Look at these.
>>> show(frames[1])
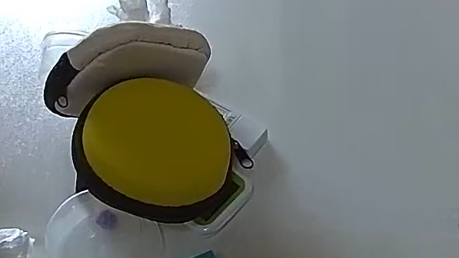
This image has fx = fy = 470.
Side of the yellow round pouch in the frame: left.
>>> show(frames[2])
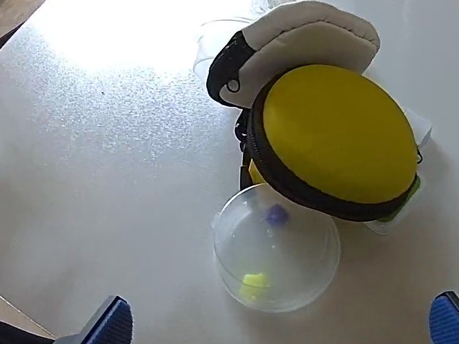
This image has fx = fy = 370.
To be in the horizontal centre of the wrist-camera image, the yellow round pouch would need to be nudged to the left.
